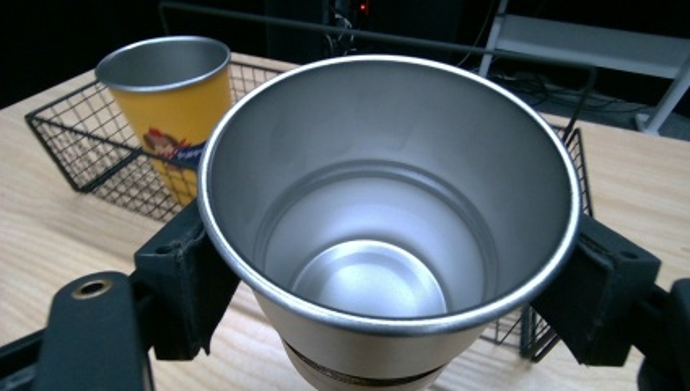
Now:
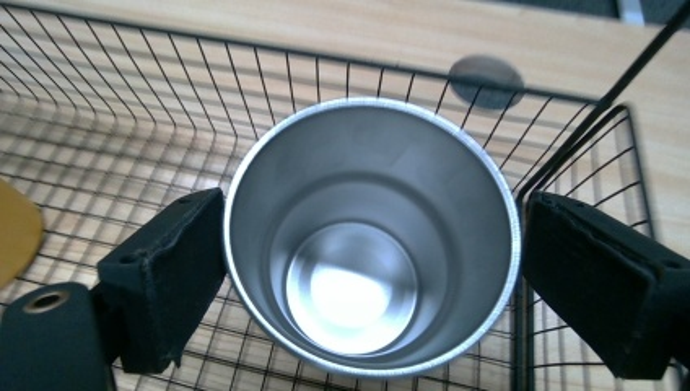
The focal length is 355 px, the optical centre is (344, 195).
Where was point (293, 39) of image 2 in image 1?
hidden
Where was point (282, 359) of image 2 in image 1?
hidden
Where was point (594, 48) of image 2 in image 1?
[587, 137]
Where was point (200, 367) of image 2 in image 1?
hidden
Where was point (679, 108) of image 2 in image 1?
[646, 173]
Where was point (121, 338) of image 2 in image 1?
on the gripper
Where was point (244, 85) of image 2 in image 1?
hidden
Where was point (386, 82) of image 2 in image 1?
hidden
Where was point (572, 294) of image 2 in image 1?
on the gripper
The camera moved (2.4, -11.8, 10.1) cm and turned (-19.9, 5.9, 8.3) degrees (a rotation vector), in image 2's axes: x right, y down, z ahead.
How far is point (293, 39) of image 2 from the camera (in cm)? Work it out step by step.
In image 1: hidden, so can't triangulate
Depth ≈ 25.0 cm
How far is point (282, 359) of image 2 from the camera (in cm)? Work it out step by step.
In image 1: hidden, so can't triangulate
Depth ≈ 15.6 cm
